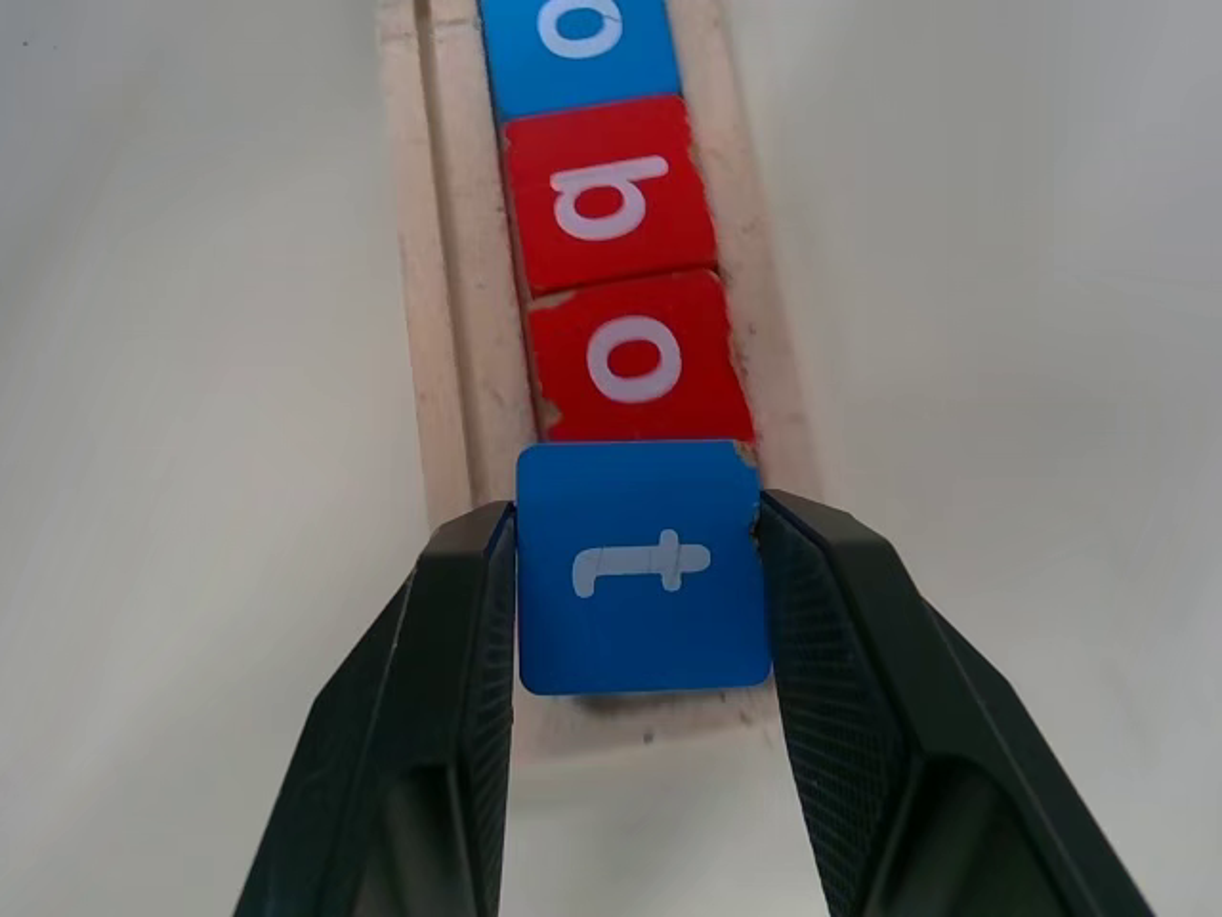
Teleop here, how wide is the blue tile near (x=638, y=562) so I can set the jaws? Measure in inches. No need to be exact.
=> It's about 1 inch across.
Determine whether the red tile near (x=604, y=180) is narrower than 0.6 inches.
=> no
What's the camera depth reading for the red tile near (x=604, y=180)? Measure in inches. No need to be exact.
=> It's roughly 5 inches from the lens.
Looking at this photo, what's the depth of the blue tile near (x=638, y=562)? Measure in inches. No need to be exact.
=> Looks like 4 inches.
